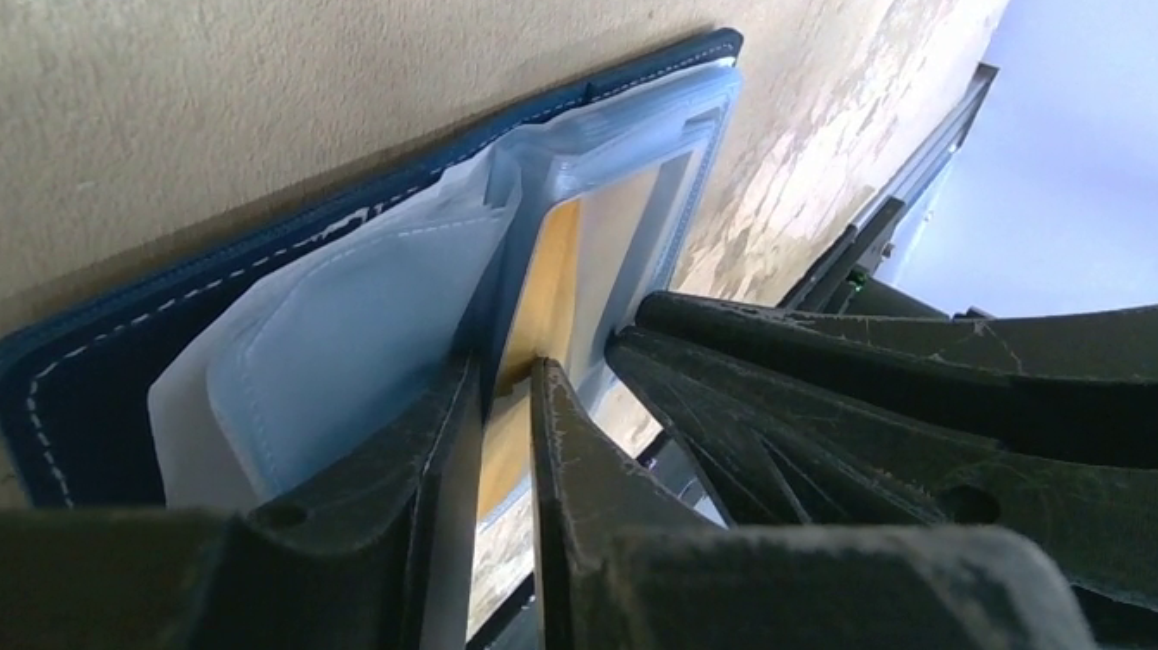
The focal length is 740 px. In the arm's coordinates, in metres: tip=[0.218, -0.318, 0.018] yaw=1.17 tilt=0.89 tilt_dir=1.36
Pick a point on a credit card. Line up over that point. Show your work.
Credit card: pixel (549, 281)
Spot straight below the gripper: (506, 371)
Offset right in the picture: about 0.009 m
Offset up in the picture: about 0.019 m
Picture right, in the arm's axes = (cos(yaw), sin(yaw)) = (cos(1.17), sin(1.17)) = (0.390, 0.921)
Picture up, in the arm's axes = (-sin(yaw), cos(yaw)) = (-0.921, 0.390)
Move = offset right * picture right + offset up * picture up = 0.009 * (0.390, 0.921) + 0.019 * (-0.921, 0.390) = (-0.014, 0.016) m
New position = tip + move = (0.218, -0.318) + (-0.014, 0.016) = (0.204, -0.302) m
Distance to move = sqrt((-0.014)^2 + 0.016^2) = 0.021 m
Lined up before the move (within 0.02 m)? 0.021 >= 0.02, so no
